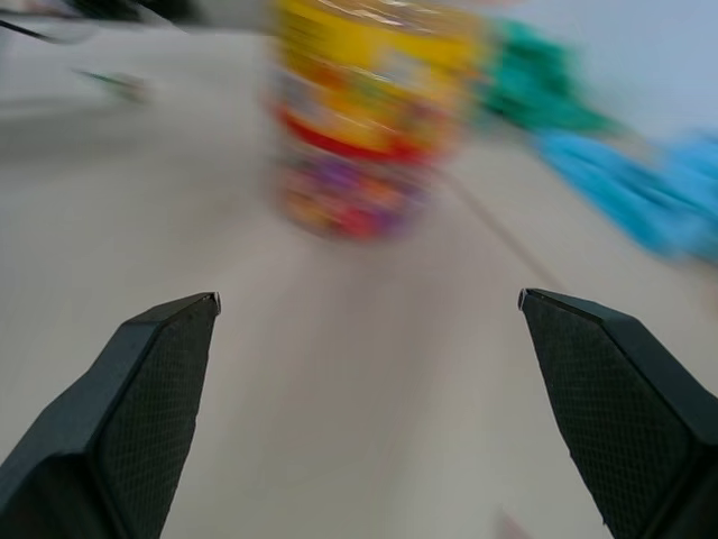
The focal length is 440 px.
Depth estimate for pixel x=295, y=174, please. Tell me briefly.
Somewhere near 12.2 in.
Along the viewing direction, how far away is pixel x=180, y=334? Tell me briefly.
Roughly 3.2 in from the viewpoint.
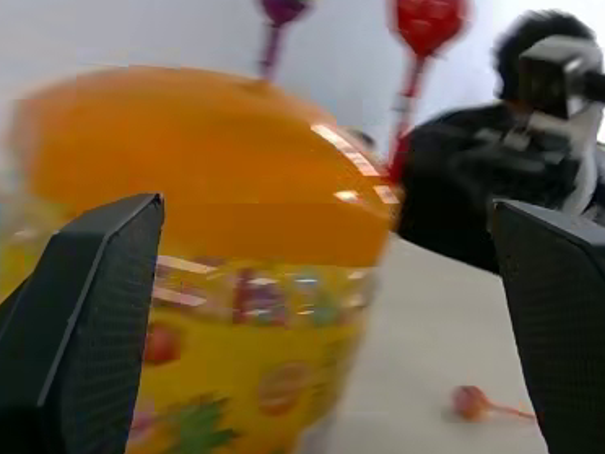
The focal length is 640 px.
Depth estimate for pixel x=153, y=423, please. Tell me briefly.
Somewhere near 7.4 in.
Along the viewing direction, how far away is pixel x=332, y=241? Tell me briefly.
Roughly 7.3 in from the viewpoint.
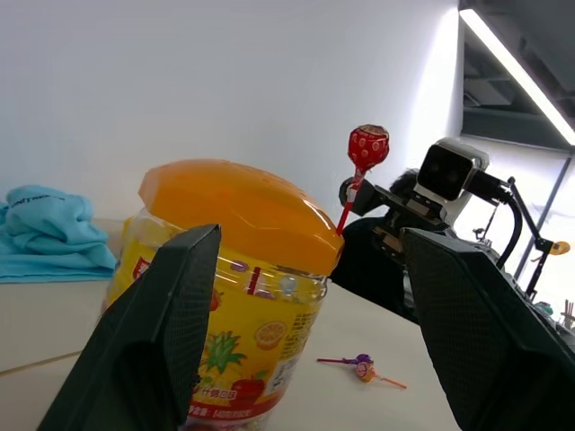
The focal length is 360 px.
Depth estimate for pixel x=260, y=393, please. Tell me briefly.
Somewhere near 8.2 in.
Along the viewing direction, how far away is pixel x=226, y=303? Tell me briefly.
Roughly 7.1 in from the viewpoint.
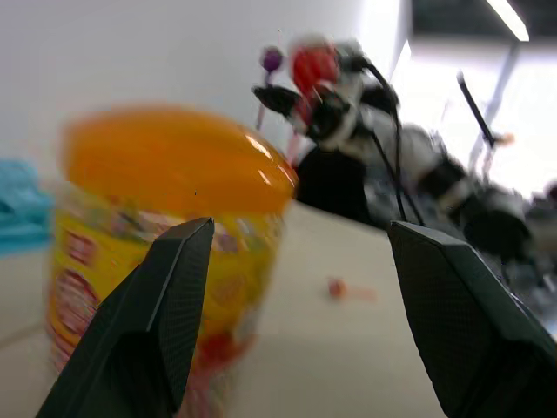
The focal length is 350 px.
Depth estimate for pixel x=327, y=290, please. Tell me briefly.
Somewhere near 18.7 in.
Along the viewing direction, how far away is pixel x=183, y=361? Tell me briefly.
Roughly 2.8 in from the viewpoint.
